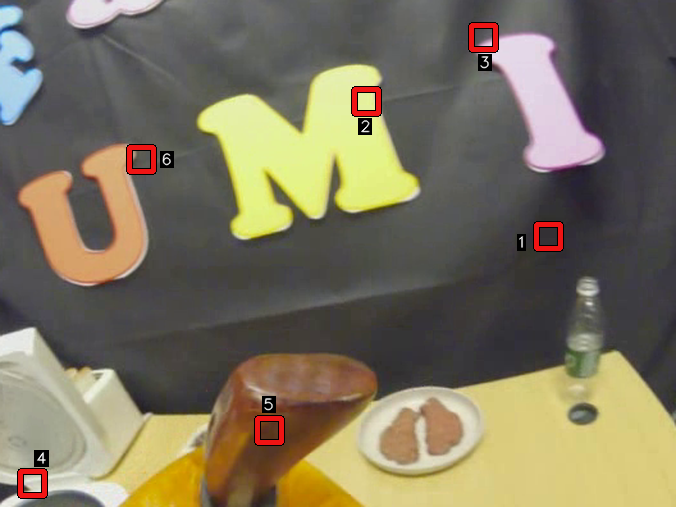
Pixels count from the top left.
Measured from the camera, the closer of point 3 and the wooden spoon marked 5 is the wooden spoon marked 5.
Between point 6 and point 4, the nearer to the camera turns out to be point 4.
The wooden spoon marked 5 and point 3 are 859 mm apart.
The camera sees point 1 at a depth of 713 mm.
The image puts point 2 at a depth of 714 mm.
